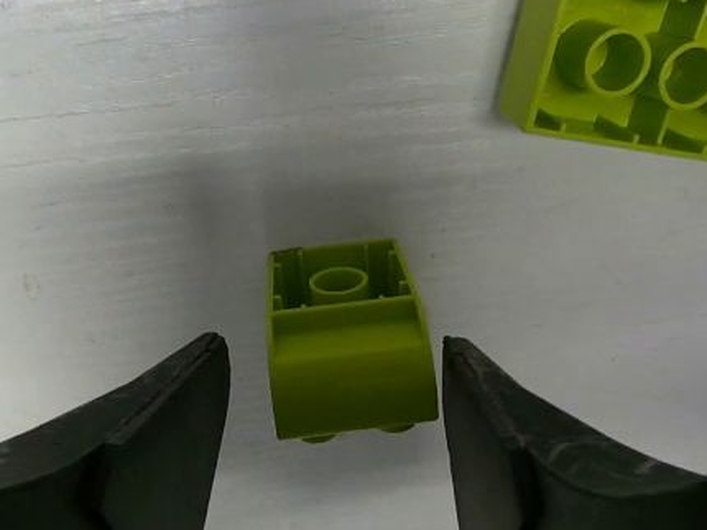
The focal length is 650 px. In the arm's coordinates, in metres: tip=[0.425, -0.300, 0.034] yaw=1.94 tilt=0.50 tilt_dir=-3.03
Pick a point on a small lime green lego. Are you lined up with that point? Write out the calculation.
Small lime green lego: pixel (344, 338)
Going straight down, the gripper lands at: (332, 350)
Offset right in the picture ≈ 0.001 m
Offset up in the picture ≈ 0.014 m
Picture right, in the arm's axes = (cos(yaw), sin(yaw)) = (cos(1.94), sin(1.94)) = (-0.361, 0.933)
Picture up, in the arm's axes = (-sin(yaw), cos(yaw)) = (-0.933, -0.361)
Move = offset right × picture right + offset up × picture up = 0.001 × (-0.361, 0.933) + 0.014 × (-0.933, -0.361) = (-0.013, -0.004) m
Target = tip + move = (0.425, -0.300) + (-0.013, -0.004) = (0.412, -0.304) m
Length of the move = √((-0.013)² + (-0.004)²) = 0.014 m
Lined up (within 0.02 m)? 0.014 < 0.02, so yes
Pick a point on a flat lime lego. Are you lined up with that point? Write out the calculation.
Flat lime lego: pixel (681, 66)
Going straight down, the gripper lands at: (332, 350)
Offset right in the picture ≈ 0.073 m
Offset up in the picture ≈ 0.063 m
Picture right, in the arm's axes = (cos(yaw), sin(yaw)) = (cos(1.94), sin(1.94)) = (-0.361, 0.933)
Picture up, in the arm's axes = (-sin(yaw), cos(yaw)) = (-0.933, -0.361)
Move = offset right × picture right + offset up × picture up = 0.073 × (-0.361, 0.933) + 0.063 × (-0.933, -0.361) = (-0.085, 0.045) m
Target = tip + move = (0.425, -0.300) + (-0.085, 0.045) = (0.340, -0.255) m
Length of the move = √((-0.085)² + 0.045²) = 0.096 m
Lined up (within 0.02 m)? 0.096 ≥ 0.02, so no
